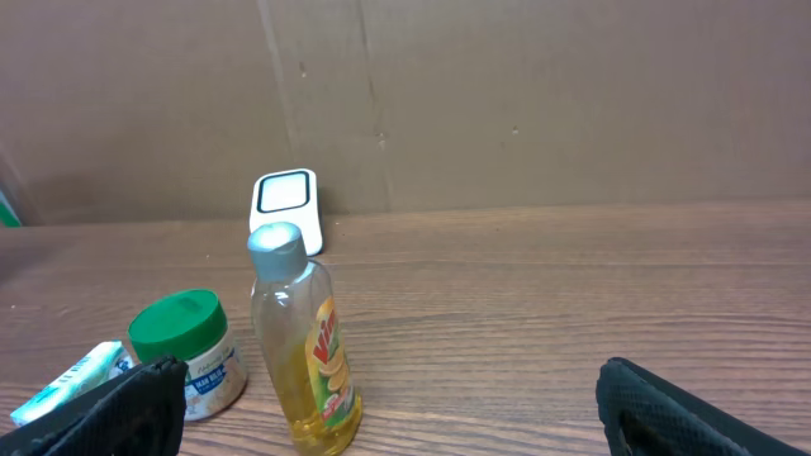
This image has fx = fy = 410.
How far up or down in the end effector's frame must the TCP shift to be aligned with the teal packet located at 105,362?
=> down by 14.7 centimeters
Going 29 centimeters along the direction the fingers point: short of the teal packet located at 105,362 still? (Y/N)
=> N
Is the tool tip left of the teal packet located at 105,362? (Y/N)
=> N
